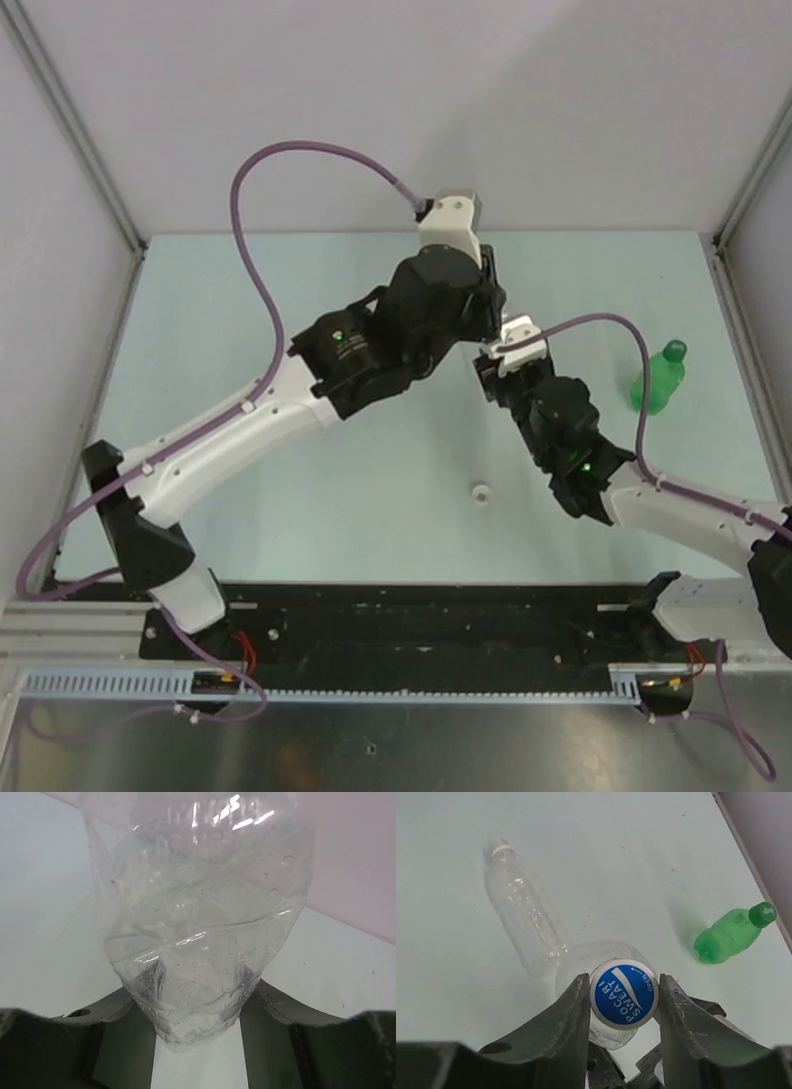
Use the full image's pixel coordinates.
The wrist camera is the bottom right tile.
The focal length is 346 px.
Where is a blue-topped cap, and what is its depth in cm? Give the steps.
Position in the image: (622, 992)
Edge pixels: (624, 959), (624, 1030)
Size in pixels = 1030 - 959 = 71 px
Actual size: about 2.7 cm
Distance = focal length * actual size / size in pixels = 346 * 2.7 / 71 = 13.2 cm
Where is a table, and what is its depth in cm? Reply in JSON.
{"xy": [433, 818], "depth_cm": 52.3}
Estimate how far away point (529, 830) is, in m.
0.57
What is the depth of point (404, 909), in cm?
46.5
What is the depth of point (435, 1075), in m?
0.03
